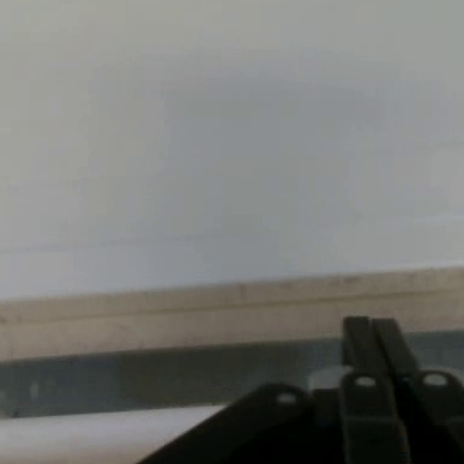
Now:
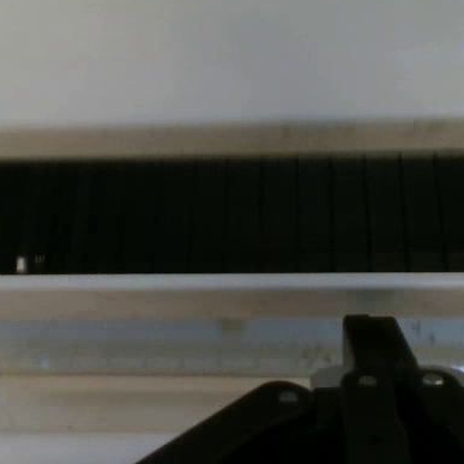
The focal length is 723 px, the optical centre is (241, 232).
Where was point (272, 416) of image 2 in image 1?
on the gripper
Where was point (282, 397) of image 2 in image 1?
on the gripper
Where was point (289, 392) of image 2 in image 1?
on the gripper
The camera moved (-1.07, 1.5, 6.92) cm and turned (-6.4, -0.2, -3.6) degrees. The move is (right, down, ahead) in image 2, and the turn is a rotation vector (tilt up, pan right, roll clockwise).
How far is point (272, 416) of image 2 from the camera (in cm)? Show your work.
Same point in image 1: it moves with the camera, so can't triangulate
Depth by eye ~ 12.5 cm
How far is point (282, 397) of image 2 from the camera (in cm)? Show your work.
Same point in image 1: it moves with the camera, so can't triangulate
Depth by eye ~ 13.2 cm
